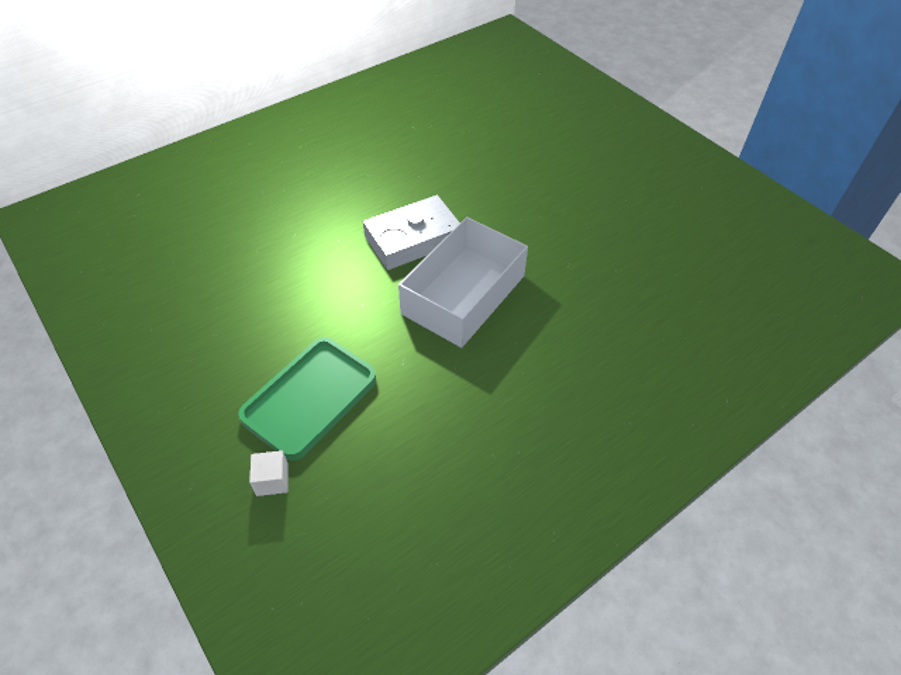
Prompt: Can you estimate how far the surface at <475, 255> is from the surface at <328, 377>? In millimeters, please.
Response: 355 mm

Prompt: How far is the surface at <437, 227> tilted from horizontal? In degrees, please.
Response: 1°

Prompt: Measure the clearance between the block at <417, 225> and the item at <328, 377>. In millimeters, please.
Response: 184 mm

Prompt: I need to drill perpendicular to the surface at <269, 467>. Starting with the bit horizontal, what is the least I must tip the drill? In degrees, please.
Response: 90°

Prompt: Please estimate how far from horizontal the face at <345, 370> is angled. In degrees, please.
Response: 0°

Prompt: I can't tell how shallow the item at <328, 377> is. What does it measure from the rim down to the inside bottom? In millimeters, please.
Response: 11 mm

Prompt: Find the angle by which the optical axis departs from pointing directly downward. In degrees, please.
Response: 38°

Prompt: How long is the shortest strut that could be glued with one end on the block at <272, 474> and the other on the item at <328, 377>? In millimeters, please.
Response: 7 mm

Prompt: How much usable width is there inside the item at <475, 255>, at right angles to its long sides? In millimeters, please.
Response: 118 mm

